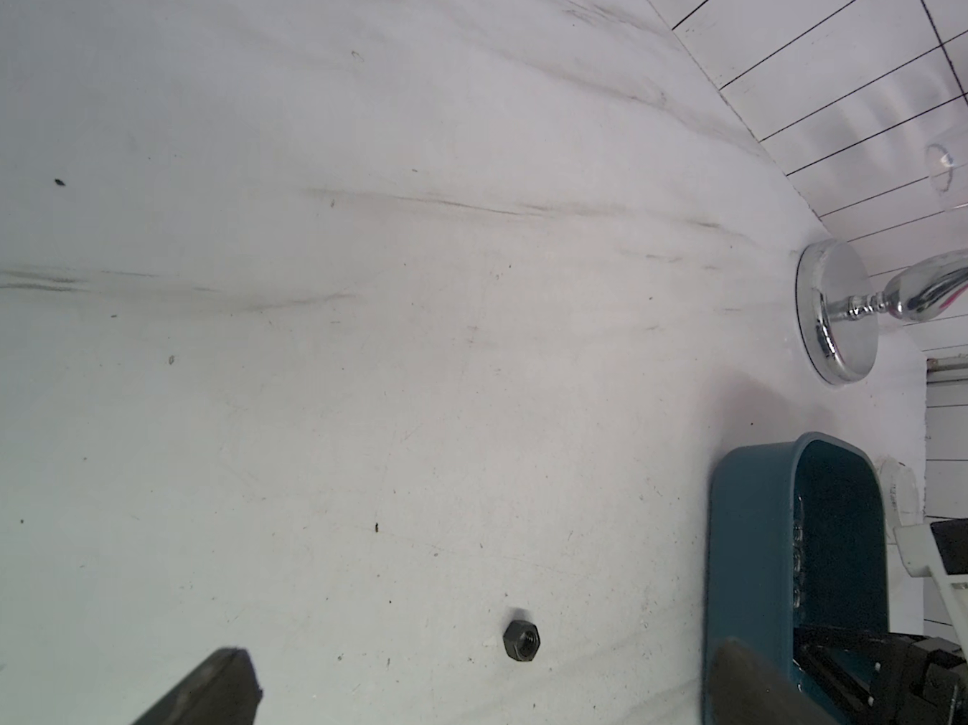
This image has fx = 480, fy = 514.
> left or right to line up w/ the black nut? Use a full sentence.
The side of the gripper that the black nut is on is the right.
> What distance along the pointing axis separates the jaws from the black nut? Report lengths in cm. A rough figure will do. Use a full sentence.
Along where the gripper points, the separation between its tips and the black nut is 12cm.
